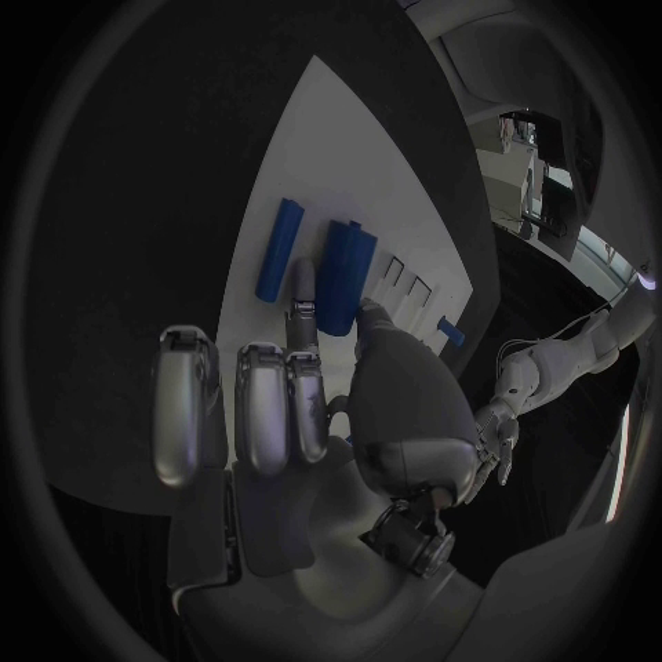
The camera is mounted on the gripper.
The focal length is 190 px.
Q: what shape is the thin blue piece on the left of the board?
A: long, narrow bar
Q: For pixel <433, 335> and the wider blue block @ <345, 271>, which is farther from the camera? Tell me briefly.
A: It would be pixel <433, 335>.
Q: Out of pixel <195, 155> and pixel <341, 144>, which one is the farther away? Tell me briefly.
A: That would be pixel <341, 144>.
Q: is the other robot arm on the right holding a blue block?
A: no, it isn't
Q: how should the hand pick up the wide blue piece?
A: Pinch it gently across its long sides with the thumb and index finger, then lift straight up.
